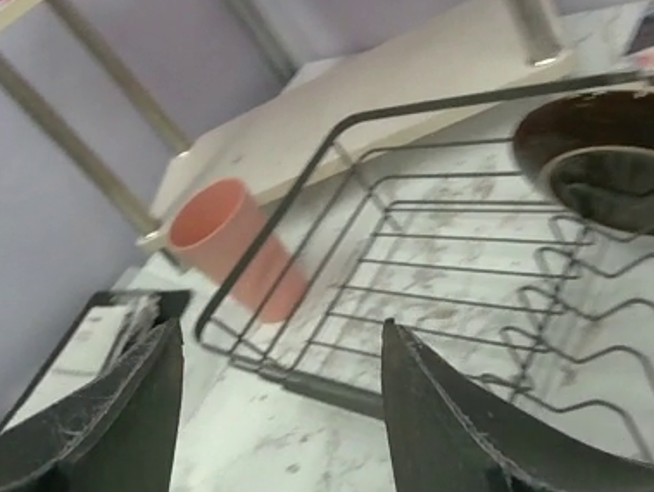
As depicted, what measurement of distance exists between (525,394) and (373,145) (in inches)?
11.46

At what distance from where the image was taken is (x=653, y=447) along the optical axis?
39.2 centimetres

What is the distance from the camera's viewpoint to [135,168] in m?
0.93

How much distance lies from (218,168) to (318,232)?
0.17 metres

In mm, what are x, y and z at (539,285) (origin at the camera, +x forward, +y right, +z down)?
(515, 159, 30)

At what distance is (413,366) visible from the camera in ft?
0.38

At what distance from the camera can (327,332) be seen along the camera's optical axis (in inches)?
23.72

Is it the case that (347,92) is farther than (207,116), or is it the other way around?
(207,116)

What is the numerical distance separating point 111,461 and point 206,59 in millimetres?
967

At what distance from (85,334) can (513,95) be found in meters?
0.58

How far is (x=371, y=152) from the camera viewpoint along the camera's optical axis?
65.2 cm

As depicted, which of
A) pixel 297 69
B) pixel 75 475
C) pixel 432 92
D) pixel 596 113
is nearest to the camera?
pixel 75 475

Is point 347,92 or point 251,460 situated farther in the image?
point 347,92

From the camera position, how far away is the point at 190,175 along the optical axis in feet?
2.71

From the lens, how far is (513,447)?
0.08 m

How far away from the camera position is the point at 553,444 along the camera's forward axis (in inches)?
3.31

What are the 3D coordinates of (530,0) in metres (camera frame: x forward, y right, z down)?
(0.558, 0.166, -0.200)

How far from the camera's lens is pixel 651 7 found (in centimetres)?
63.6

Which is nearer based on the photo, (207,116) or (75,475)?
(75,475)

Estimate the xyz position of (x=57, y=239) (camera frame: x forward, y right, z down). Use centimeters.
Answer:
(85.7, -35.0, -0.9)

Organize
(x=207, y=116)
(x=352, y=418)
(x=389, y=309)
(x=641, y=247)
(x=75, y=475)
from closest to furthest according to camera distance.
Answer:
1. (x=75, y=475)
2. (x=641, y=247)
3. (x=352, y=418)
4. (x=389, y=309)
5. (x=207, y=116)

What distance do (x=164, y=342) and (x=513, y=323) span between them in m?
0.41

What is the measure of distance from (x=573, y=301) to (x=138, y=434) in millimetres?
435
